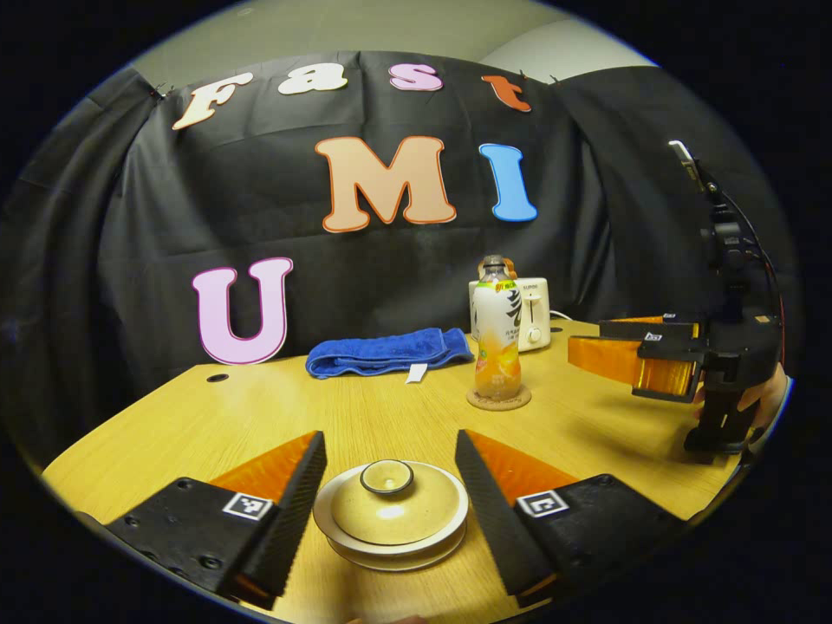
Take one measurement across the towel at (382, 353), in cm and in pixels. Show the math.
True size ≈ 35.4 cm
Endpoints: (306, 363), (466, 343)
Apparent size = sqrt((466 - 306)^2 + (363 - 343)^2) = 161 px
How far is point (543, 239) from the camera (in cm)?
68.7
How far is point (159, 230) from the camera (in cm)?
55.6
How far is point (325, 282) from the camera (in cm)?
69.6
